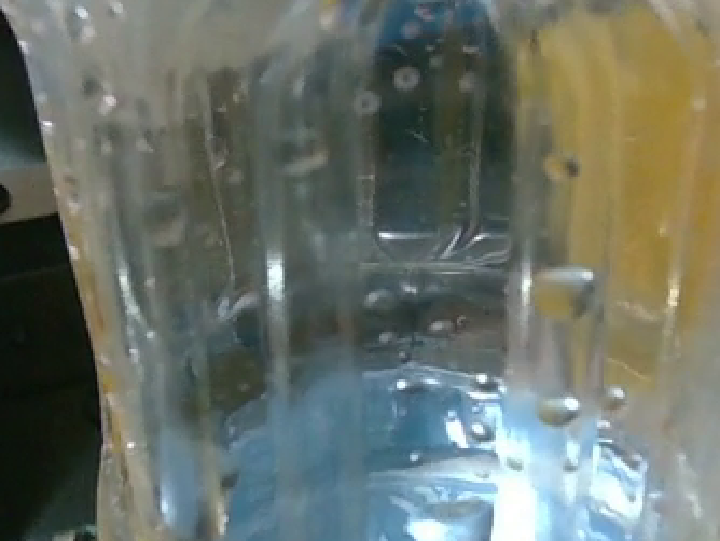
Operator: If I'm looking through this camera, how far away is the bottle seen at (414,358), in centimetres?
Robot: 6.9 centimetres
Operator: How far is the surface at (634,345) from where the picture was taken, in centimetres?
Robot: 6.8 centimetres
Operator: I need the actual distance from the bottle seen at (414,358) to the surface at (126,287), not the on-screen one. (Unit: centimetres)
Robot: 2.4 centimetres
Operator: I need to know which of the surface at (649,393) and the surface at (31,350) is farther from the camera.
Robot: the surface at (31,350)
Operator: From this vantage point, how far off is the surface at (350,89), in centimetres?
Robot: 6.3 centimetres
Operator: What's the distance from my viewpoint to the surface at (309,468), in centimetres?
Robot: 7.1 centimetres
